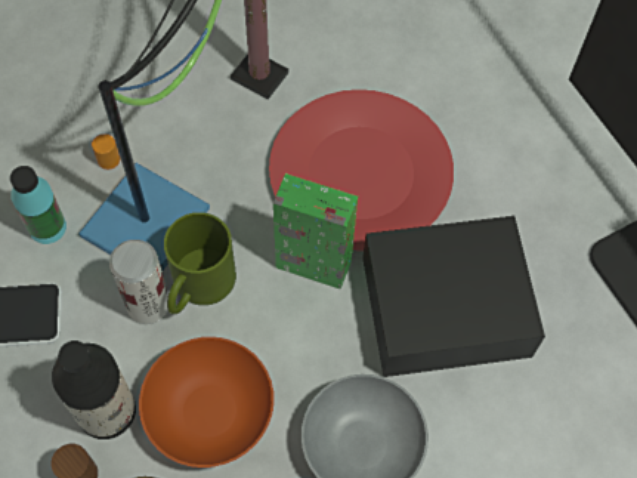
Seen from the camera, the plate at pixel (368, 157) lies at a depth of 1.36 m.
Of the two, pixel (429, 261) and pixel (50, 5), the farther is pixel (50, 5).
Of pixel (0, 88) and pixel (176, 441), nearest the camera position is pixel (176, 441).
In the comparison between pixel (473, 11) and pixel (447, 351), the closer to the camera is pixel (447, 351).
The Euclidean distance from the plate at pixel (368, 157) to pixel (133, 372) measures 0.41 m.
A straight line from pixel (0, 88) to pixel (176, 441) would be 0.56 m long.
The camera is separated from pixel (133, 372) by 1.23 m.
